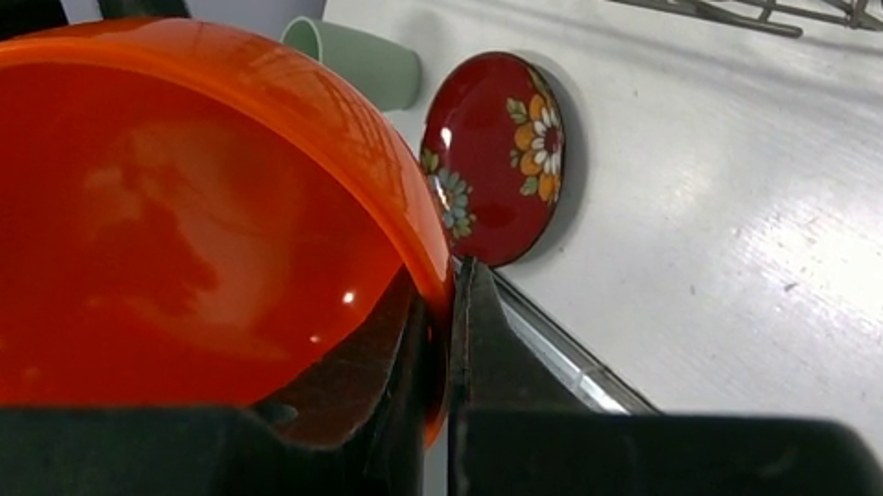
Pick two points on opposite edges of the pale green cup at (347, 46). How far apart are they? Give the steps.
Physical size ~ 11.5 cm
Endpoints: (305, 17), (417, 94)
Size in pixels = sqrt((417 - 305)**2 + (94 - 17)**2) = 136 px
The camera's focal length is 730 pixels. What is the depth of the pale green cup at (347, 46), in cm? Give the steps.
Distance from the camera = focal length * physical size / size in pixels = 730 * 11.5 / 136 = 61.7 cm
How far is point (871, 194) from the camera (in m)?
0.35
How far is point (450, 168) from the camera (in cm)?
57.8
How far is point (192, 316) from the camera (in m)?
0.18
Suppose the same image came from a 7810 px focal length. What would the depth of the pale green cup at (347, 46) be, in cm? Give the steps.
Distance from the camera = focal length * physical size / size in pixels = 7810 * 11.5 / 136 = 660.4 cm
